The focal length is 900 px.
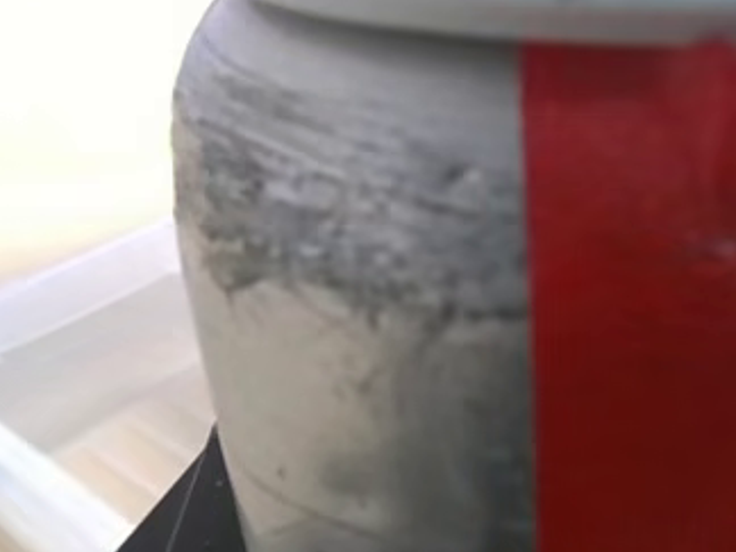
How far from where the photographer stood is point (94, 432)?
0.230 meters

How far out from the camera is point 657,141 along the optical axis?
0.163ft

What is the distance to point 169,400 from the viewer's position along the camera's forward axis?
239mm

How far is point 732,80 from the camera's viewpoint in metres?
0.049

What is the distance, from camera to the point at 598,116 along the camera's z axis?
0.050 m

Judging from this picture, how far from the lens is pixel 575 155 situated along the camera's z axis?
0.165 ft

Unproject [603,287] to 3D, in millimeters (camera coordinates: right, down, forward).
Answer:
(14, 1, 52)

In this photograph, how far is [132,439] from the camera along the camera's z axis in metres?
0.227

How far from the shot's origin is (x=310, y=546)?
0.184 ft

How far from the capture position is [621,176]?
5.0cm

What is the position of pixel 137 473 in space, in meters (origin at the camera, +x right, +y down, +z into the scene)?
(-0.054, 0.047, 0.216)

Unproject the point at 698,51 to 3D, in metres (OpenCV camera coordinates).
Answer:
(0.018, -0.012, 0.048)
